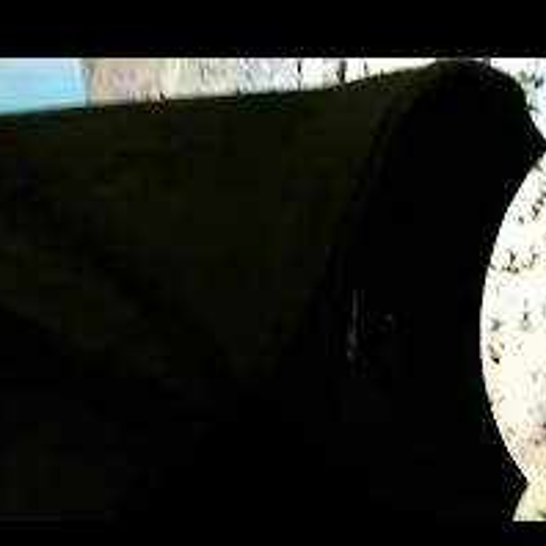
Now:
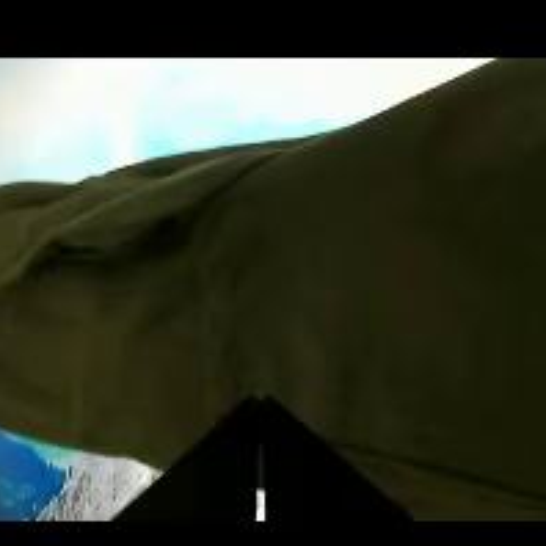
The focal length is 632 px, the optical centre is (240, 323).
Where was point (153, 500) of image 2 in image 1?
on the gripper
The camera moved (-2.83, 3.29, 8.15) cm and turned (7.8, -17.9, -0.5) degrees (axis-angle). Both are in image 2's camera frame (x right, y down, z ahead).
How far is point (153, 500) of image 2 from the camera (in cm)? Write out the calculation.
Same point in image 1: it moves with the camera, so can't triangulate
Estimated depth ~ 10.7 cm
